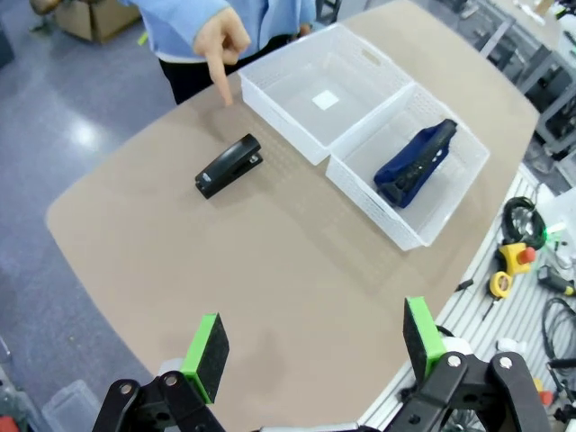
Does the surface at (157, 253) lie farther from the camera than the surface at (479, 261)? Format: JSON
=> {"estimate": false}
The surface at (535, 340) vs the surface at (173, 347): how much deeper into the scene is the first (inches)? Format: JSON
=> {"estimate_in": 9.7}
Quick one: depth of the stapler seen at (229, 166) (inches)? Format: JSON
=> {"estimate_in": 19.1}
